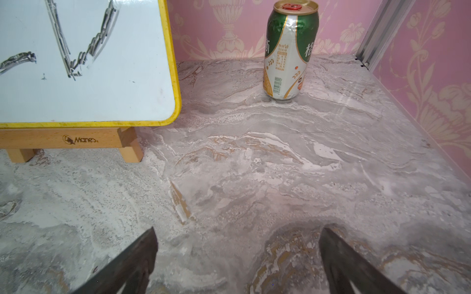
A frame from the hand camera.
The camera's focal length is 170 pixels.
[request] Q: in the end effector's frame, how should the end effector translate to align with the green can at [293, 20]?
[reply] 6.5 centimeters right / 12.2 centimeters up.
[request] Still short of the green can at [293, 20] after the jaws advance 8 centimeters straight ahead? True or false?
[reply] True.
